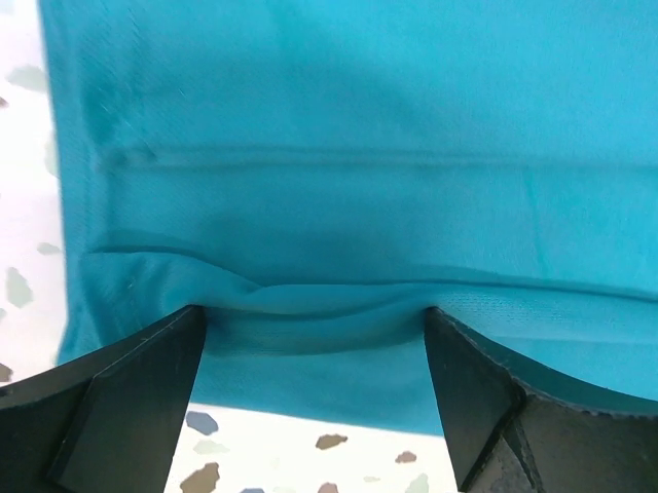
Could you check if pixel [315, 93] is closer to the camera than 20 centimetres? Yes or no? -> yes
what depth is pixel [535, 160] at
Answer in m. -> 0.139 metres, roughly.
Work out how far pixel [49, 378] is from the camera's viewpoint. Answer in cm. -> Around 8.1 centimetres.
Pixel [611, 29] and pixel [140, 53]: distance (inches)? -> My estimate is 5.8 inches.
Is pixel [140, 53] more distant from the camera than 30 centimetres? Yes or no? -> no
